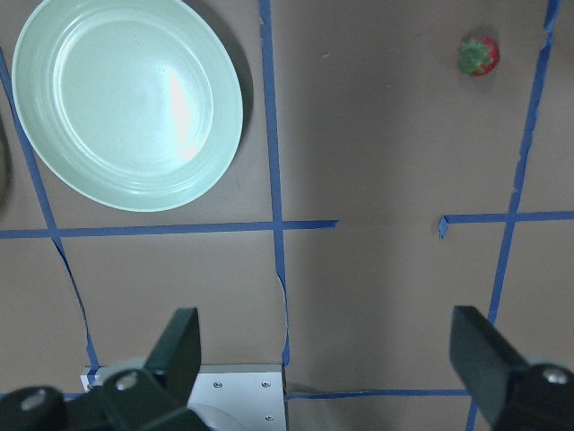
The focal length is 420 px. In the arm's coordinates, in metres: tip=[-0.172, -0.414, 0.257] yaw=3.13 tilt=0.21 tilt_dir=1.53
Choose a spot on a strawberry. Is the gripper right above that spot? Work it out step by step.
Strawberry: pixel (479, 56)
Going straight down, the gripper lands at: (313, 143)
Gap right in the picture ≈ 0.132 m
Gap up in the picture ≈ 0.077 m
Picture right, in the arm's axes = (cos(yaw), sin(yaw)) = (cos(3.13), sin(3.13)) = (-1.000, 0.012)
Picture up, in the arm's axes = (-sin(yaw), cos(yaw)) = (-0.012, -1.000)
Move = gap right × picture right + gap up × picture up = 0.132 × (-1.000, 0.012) + 0.077 × (-0.012, -1.000) = (-0.133, -0.075) m
Goal = tip + move = (-0.172, -0.414) + (-0.133, -0.075) = (-0.305, -0.489) m
Distance to move = √((-0.133)² + (-0.075)²) = 0.153 m
Lined up (within 0.02 m)? 0.153 ≥ 0.02, so no
